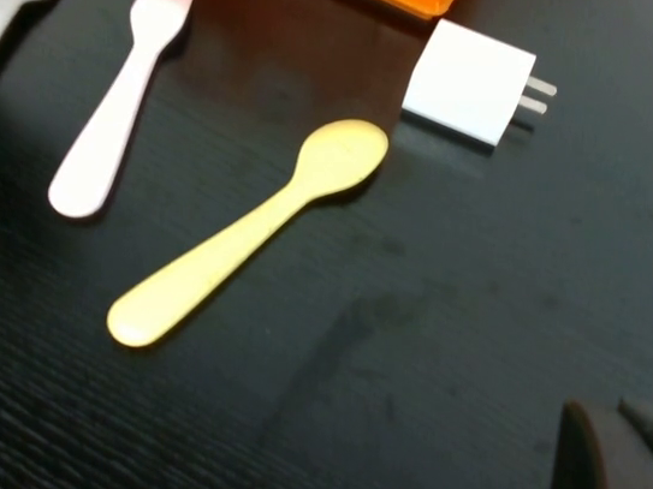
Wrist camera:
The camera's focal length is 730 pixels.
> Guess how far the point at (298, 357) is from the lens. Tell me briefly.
The depth of the point at (298, 357) is 11.4 in.
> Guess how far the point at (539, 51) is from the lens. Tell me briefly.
The depth of the point at (539, 51) is 16.2 in.
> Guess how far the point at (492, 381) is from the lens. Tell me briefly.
The depth of the point at (492, 381) is 11.6 in.
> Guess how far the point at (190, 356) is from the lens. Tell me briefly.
The depth of the point at (190, 356) is 11.1 in.
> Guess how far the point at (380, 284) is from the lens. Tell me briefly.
The depth of the point at (380, 284) is 12.3 in.
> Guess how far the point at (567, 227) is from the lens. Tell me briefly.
The depth of the point at (567, 227) is 13.6 in.
